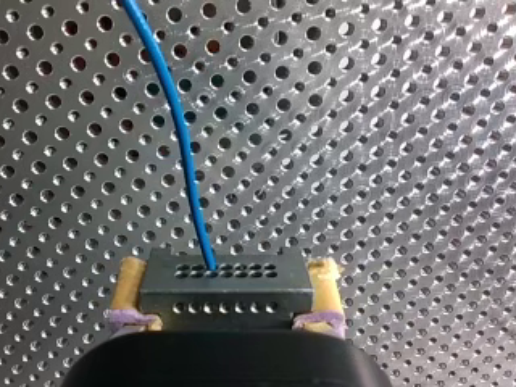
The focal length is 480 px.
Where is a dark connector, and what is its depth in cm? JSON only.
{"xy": [224, 282], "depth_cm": 10.0}
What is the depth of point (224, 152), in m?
0.31
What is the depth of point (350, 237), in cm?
34.0
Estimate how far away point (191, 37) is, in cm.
27.8
